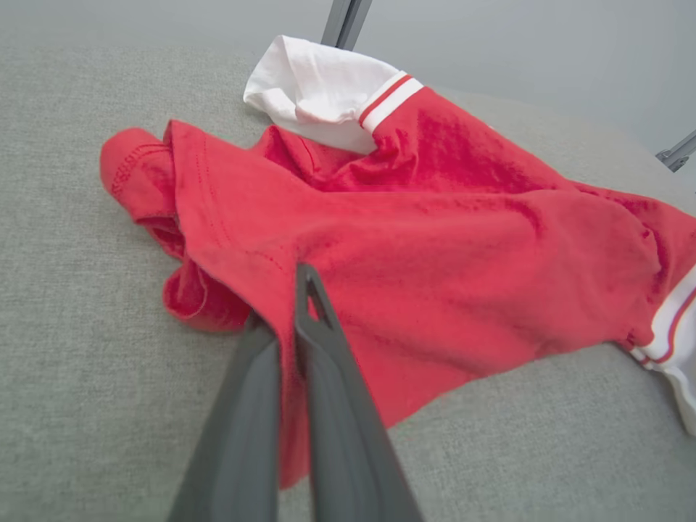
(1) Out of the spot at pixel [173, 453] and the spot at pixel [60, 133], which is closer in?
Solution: the spot at pixel [173, 453]
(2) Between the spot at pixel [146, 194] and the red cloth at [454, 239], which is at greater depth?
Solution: the red cloth at [454, 239]
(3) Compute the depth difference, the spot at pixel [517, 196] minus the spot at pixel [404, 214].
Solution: around 1.1 in
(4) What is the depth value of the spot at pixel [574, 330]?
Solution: around 8.4 in
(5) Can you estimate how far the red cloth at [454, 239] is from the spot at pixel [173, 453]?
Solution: around 5.8 in
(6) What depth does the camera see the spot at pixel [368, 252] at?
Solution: around 5.9 in
